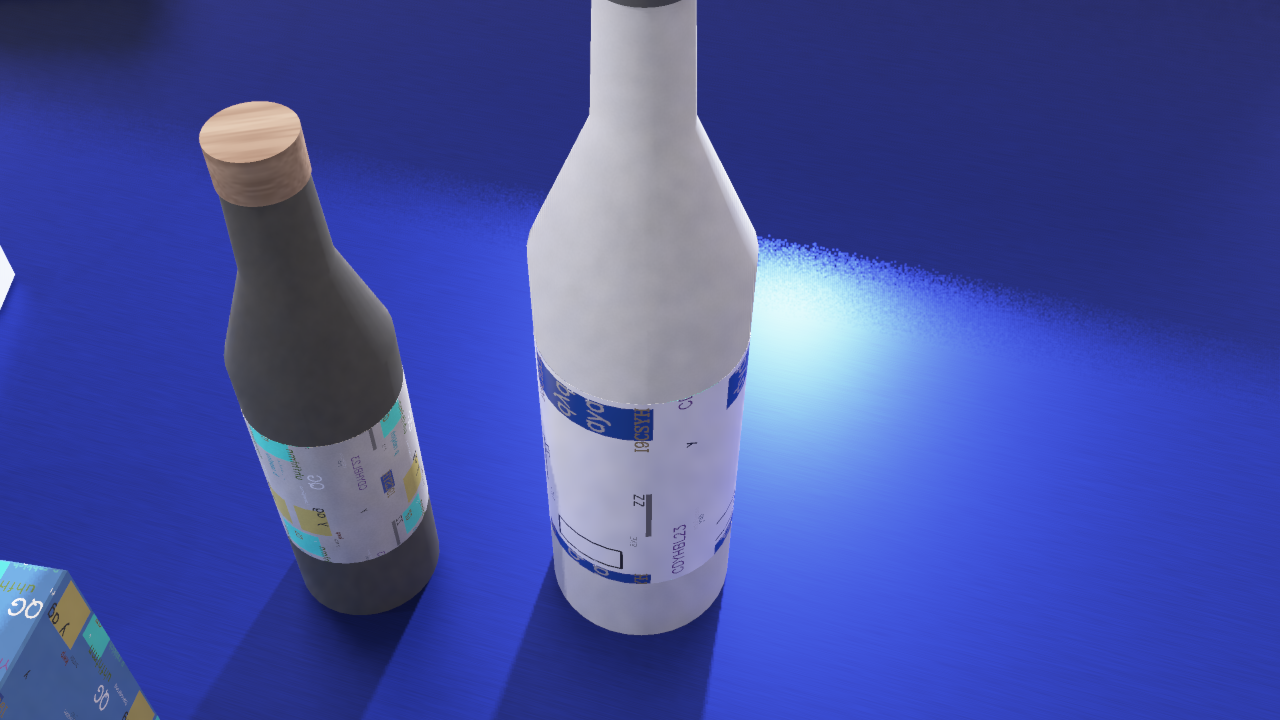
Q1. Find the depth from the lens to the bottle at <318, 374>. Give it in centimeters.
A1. 42.2

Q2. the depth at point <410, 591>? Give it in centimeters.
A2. 53.1

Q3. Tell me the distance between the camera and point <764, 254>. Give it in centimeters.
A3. 67.8

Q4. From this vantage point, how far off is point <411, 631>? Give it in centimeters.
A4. 52.4

